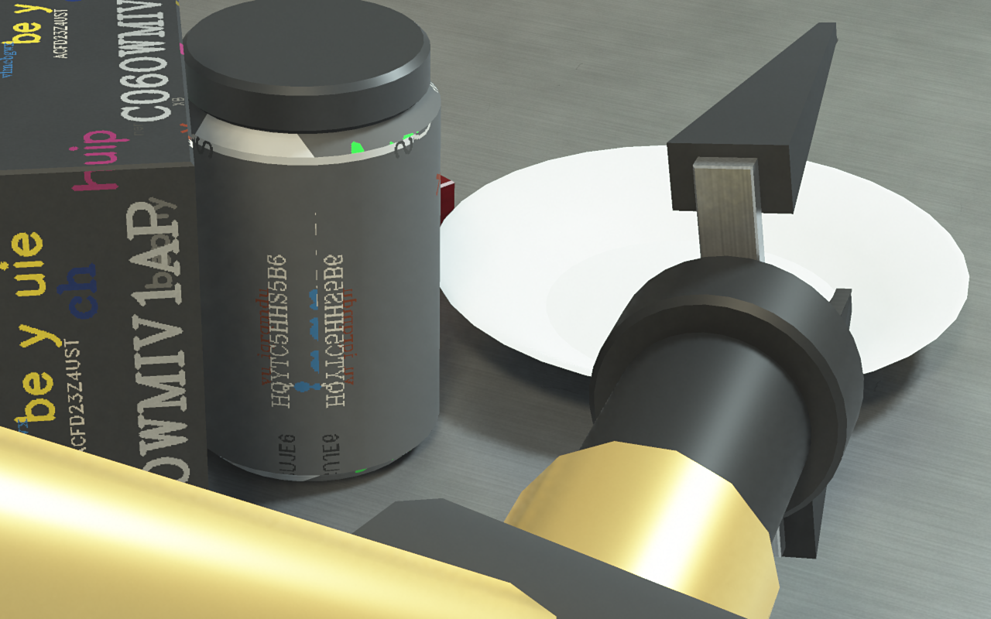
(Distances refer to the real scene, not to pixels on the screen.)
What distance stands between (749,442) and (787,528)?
3.63 inches

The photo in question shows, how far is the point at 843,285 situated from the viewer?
92.1cm

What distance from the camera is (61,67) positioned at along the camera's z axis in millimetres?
608

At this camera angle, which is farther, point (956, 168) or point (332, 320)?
point (956, 168)

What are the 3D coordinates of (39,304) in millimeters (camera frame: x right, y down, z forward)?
(-100, -1, 574)

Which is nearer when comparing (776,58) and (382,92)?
(776,58)

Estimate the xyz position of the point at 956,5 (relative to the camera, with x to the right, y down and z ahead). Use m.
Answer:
(0.207, -0.137, 1.173)

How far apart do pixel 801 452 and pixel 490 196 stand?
14.57 inches

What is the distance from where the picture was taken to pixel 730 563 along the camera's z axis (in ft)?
1.698

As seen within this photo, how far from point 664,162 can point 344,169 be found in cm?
24.1

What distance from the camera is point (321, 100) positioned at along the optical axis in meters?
0.749

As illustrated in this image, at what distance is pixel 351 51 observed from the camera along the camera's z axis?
0.771m

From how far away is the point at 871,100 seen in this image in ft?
3.537

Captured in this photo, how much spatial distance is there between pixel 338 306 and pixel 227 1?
1.363 feet

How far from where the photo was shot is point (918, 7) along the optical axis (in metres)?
1.170

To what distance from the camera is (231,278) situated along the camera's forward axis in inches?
30.65

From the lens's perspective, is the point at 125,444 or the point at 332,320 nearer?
the point at 125,444
